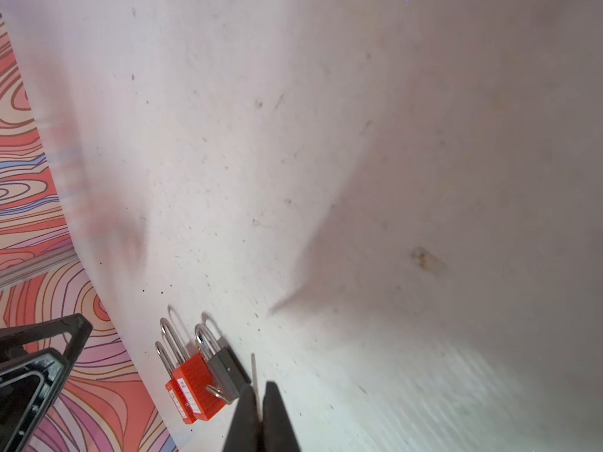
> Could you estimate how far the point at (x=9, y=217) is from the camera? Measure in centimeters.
58 centimeters
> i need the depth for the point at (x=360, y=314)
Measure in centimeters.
10 centimeters
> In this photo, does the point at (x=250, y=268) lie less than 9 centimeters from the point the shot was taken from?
No
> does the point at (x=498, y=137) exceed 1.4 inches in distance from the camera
Yes
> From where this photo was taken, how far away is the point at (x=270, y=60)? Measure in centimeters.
8 centimeters
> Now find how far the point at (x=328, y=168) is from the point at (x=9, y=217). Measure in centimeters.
84 centimeters
